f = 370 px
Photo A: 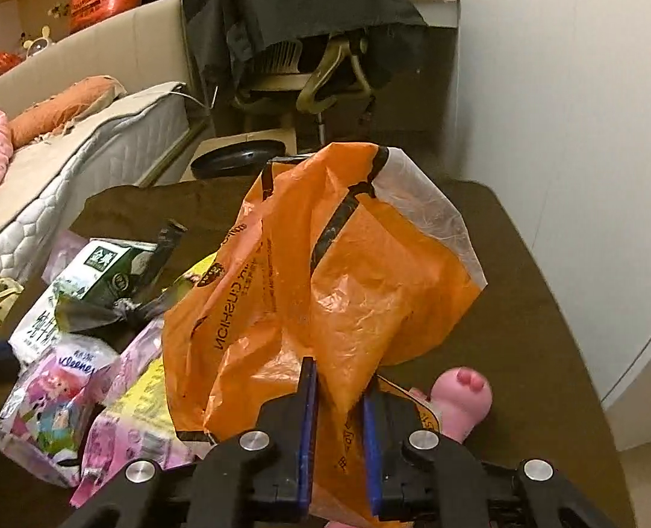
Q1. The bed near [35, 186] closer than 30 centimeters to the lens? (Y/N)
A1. N.

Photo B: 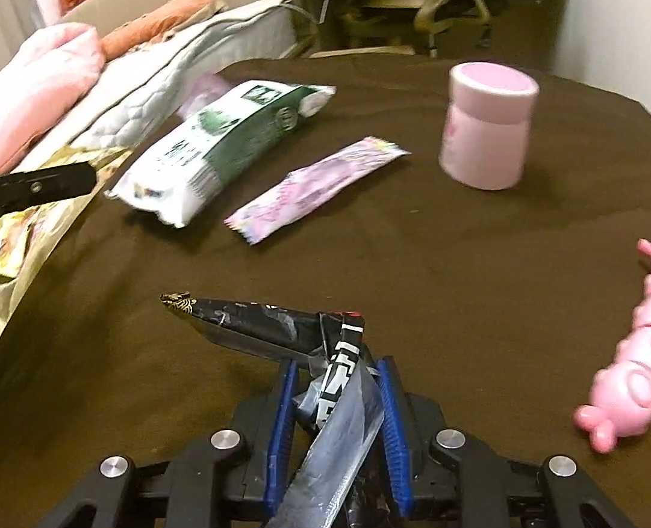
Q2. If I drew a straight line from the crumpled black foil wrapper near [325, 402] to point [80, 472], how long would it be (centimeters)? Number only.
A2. 12.5

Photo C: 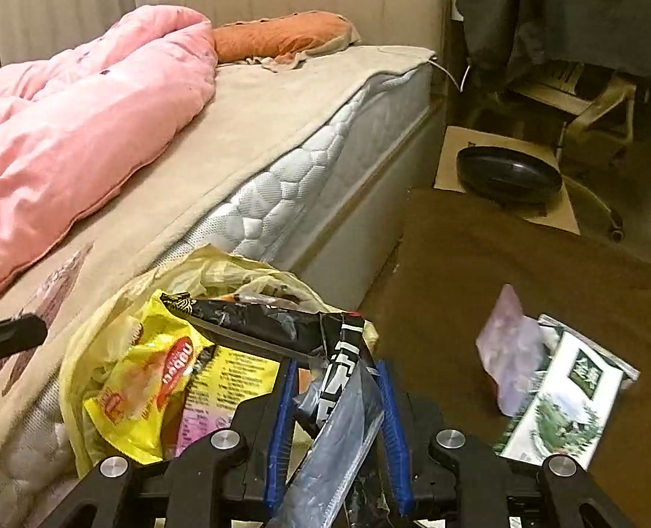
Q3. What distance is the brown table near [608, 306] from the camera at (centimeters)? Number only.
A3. 25.1

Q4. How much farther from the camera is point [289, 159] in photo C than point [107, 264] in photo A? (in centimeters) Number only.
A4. 18.2

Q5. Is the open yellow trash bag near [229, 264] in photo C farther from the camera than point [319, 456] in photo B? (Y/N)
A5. Y.

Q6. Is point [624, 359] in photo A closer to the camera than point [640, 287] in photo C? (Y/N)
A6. N.

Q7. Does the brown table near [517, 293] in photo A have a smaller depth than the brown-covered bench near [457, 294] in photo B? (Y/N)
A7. N.

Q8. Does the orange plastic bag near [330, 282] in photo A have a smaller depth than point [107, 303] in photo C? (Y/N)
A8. Y.

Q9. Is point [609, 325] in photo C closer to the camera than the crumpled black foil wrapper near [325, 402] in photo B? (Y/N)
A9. N.

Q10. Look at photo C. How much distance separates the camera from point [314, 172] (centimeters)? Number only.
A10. 48.4

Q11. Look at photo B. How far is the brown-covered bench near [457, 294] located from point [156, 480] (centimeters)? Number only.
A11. 14.2

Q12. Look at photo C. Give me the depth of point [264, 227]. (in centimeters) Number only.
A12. 42.7

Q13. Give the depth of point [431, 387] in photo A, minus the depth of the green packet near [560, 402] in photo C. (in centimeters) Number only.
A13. 6.3

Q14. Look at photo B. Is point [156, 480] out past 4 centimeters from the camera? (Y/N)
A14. Y.

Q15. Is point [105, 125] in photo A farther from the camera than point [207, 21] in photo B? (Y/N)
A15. N.

